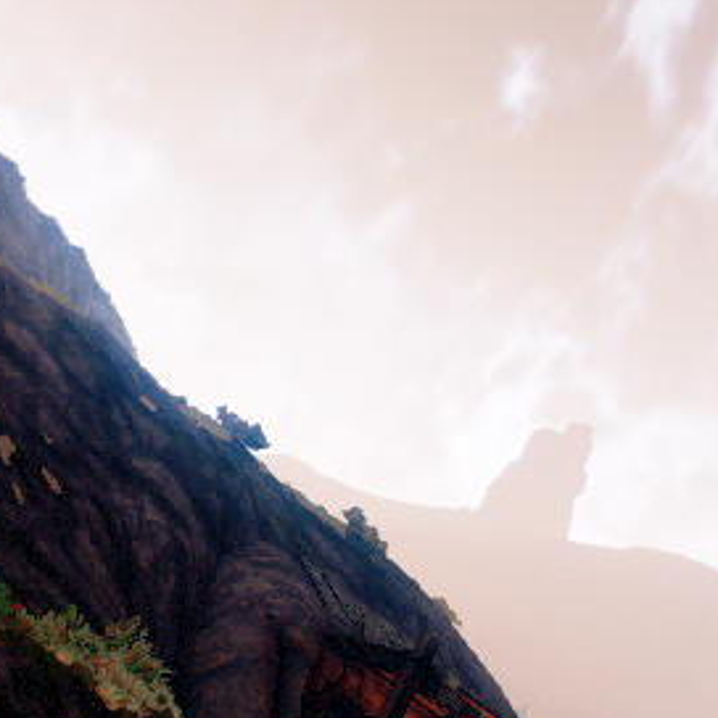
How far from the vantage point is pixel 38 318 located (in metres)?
14.1

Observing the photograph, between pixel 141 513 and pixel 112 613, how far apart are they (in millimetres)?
2489

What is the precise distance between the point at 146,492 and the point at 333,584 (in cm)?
442

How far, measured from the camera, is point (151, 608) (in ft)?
36.5

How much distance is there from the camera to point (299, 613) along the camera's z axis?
12.9m

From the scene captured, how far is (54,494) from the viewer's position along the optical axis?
34.3 ft

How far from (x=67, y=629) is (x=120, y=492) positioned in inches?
217

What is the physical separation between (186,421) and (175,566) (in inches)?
148

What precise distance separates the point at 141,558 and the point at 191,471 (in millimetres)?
2534

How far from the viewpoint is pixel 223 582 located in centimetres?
1267

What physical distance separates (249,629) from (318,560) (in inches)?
169

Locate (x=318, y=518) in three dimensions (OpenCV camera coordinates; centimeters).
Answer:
(-100, 351, 1801)

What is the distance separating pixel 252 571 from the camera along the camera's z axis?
43.2 feet

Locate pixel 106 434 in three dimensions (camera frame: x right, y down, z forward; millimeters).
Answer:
(-4106, 1247, 13018)

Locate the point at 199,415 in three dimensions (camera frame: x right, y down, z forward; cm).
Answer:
(-314, 115, 1581)

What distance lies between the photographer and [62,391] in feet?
42.9

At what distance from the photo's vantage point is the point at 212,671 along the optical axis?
11279 mm

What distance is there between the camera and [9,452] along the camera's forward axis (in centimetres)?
1038
